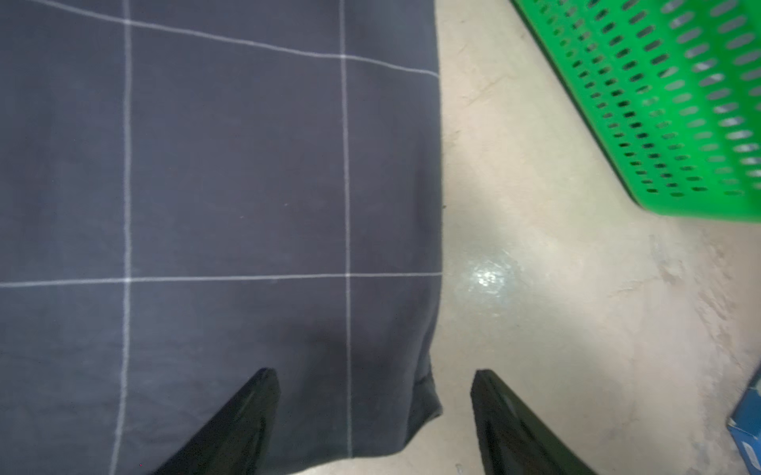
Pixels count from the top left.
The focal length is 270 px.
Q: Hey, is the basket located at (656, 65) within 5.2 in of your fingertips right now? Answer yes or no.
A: No
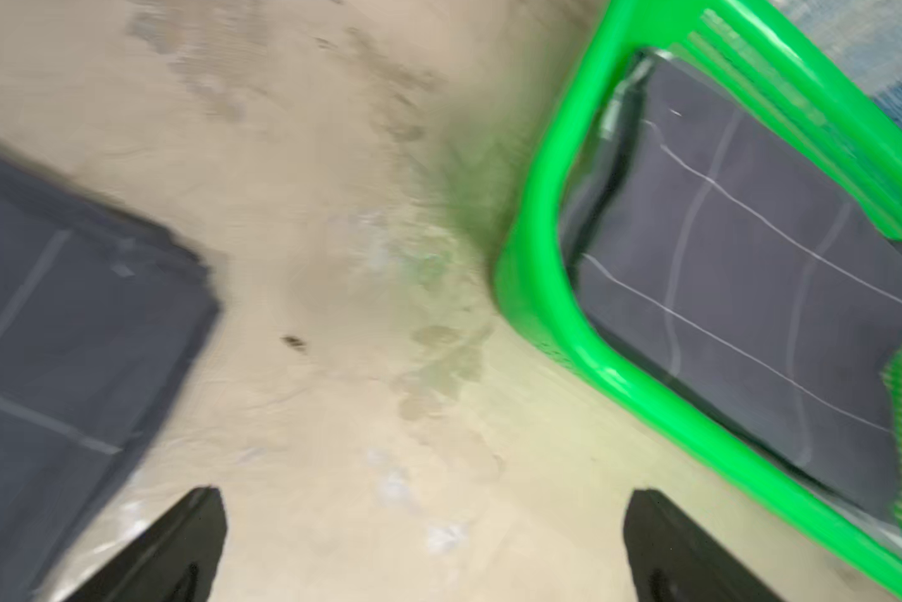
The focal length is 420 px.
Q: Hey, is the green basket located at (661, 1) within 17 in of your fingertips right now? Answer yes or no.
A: Yes
